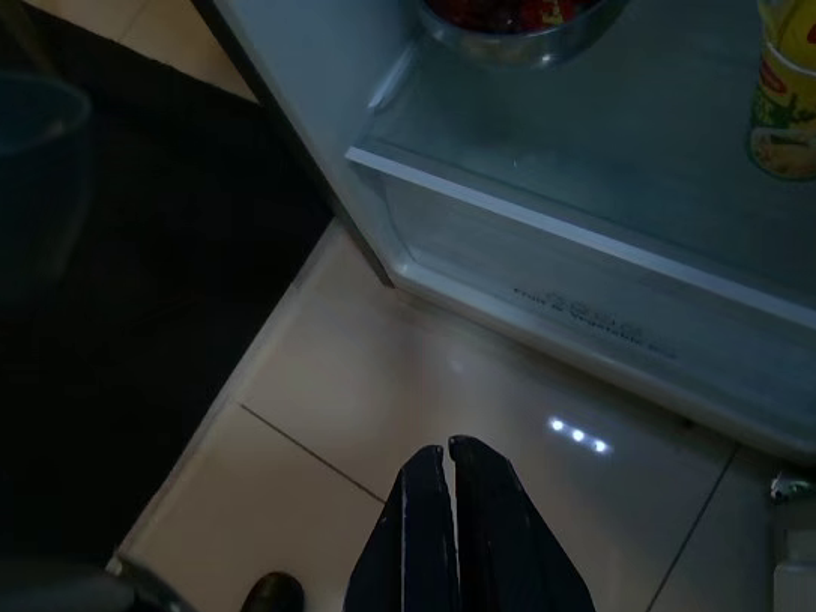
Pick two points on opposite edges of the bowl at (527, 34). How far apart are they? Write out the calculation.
True size ≈ 12.8 cm
Opposite edges: (429, 34), (603, 34)
Apparent size = 603 - 429 = 174 px
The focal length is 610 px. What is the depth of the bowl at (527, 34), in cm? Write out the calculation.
Distance = focal length · true size / apparent size = 610 · 12.8 / 174 = 44.9 cm
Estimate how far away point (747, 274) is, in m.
0.395
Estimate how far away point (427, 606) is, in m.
0.070
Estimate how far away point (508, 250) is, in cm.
53.6
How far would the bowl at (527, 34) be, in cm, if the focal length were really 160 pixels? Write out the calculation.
Distance = focal length · true size / apparent size = 160 · 12.8 / 174 = 11.8 cm
